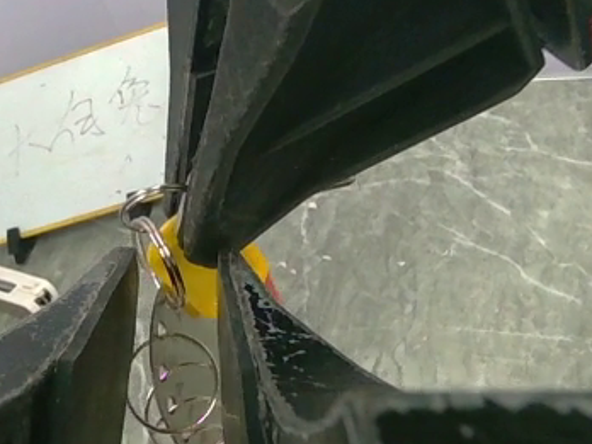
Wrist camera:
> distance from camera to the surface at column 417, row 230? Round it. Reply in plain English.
The surface at column 417, row 230 sits about 23 inches away.
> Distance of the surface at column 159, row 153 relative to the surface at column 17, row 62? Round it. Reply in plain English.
Straight line: 10 inches.
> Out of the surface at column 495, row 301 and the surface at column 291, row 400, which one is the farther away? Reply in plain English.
The surface at column 495, row 301 is farther.
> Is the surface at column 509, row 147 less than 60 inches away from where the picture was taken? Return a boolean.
true
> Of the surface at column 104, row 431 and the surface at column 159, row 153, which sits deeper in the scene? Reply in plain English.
That would be the surface at column 159, row 153.
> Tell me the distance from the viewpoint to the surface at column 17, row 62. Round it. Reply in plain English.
I'd estimate 32 inches.
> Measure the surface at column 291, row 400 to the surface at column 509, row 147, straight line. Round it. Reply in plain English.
Approximately 24 inches.
